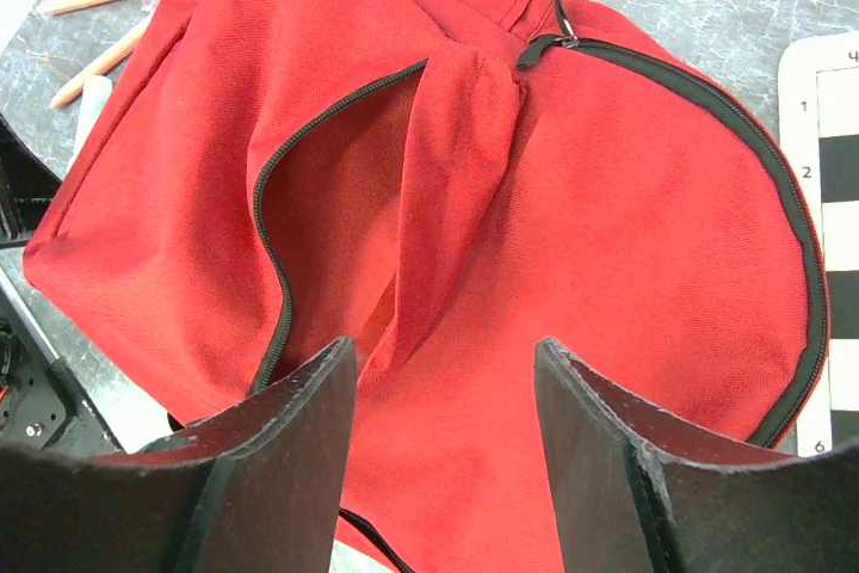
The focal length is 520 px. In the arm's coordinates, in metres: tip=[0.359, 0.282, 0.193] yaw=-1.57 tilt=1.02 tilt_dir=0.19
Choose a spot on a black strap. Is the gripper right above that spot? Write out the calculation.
Black strap: pixel (359, 524)
Where the gripper would land: (512, 345)
Error right in the picture ≈ -0.090 m
Error up in the picture ≈ -0.101 m
Picture right, in the arm's axes = (cos(yaw), sin(yaw)) = (cos(-1.57), sin(-1.57)) = (0.001, -1.000)
Picture up, in the arm's axes = (-sin(yaw), cos(yaw)) = (1.000, 0.001)
Move = error right · picture right + error up · picture up = -0.090 · (0.001, -1.000) + (-0.101) · (1.000, 0.001) = (-0.101, 0.090) m
New position = tip + move = (0.359, 0.282) + (-0.101, 0.090) = (0.258, 0.372) m
Distance to move = √((-0.101)² + 0.090²) = 0.135 m
Lined up (within 0.02 m)? 0.135 ≥ 0.02, so no
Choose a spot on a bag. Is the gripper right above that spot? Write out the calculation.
Bag: pixel (440, 179)
Where the gripper would land: (512, 345)
Error right in the picture ≈ -0.023 m
Error up in the picture ≈ 0.072 m
Picture right, in the arm's axes = (cos(yaw), sin(yaw)) = (cos(-1.57), sin(-1.57)) = (0.001, -1.000)
Picture up, in the arm's axes = (-sin(yaw), cos(yaw)) = (1.000, 0.001)
Move = error right · picture right + error up · picture up = -0.023 · (0.001, -1.000) + 0.072 · (1.000, 0.001) = (0.072, 0.023) m
New position = tip + move = (0.359, 0.282) + (0.072, 0.023) = (0.431, 0.305) m
Distance to move = √(0.072² + 0.023²) = 0.076 m
Lined up (within 0.02 m)? 0.076 ≥ 0.02, so no
